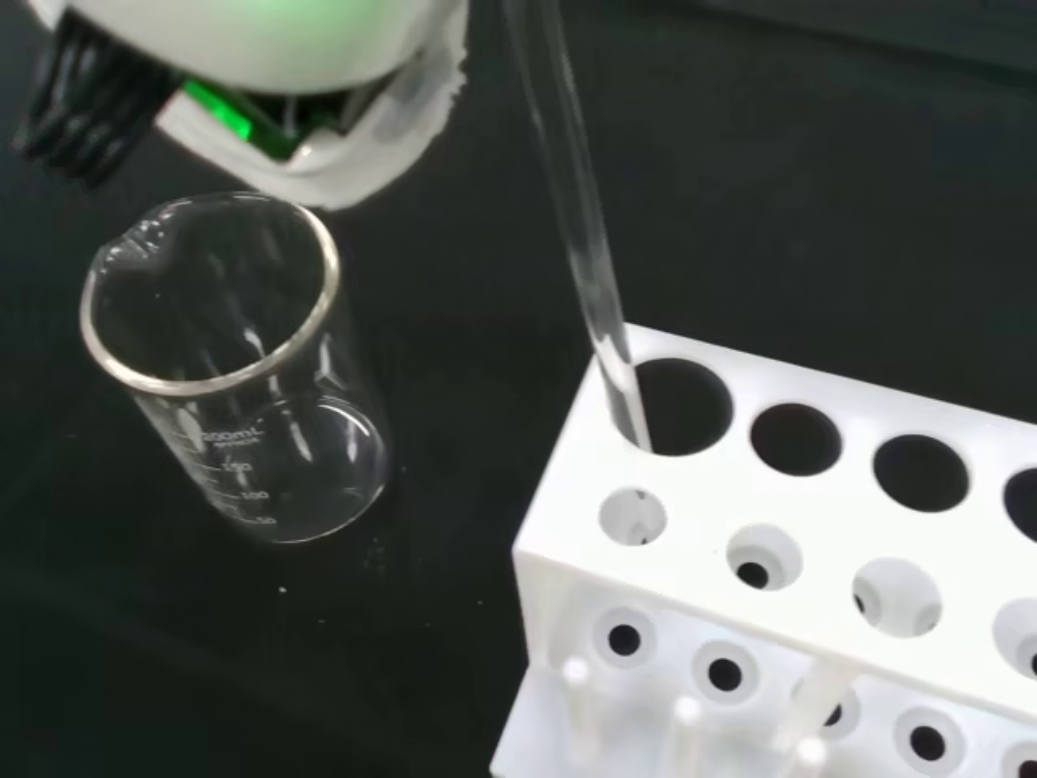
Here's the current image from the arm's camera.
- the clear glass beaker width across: 5.8 centimeters
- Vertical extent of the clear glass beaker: 9.6 centimeters
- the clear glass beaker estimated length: 10.8 centimeters
